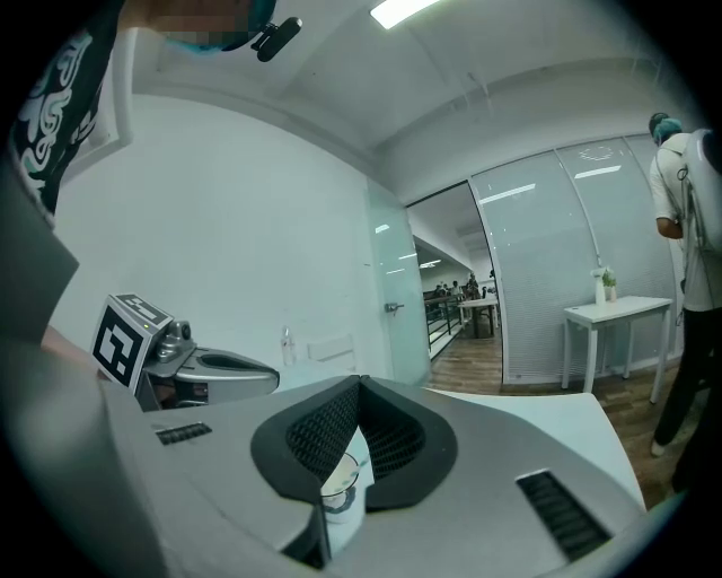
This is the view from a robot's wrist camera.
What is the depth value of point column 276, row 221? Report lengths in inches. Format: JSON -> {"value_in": 36.6}
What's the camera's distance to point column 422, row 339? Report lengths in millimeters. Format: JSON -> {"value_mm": 1911}
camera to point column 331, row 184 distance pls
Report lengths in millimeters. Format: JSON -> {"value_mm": 1299}
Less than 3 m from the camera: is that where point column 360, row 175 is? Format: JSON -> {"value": true}
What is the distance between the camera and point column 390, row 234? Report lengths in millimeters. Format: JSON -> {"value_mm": 1762}
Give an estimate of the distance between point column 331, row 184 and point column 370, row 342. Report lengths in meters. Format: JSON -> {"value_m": 1.358}
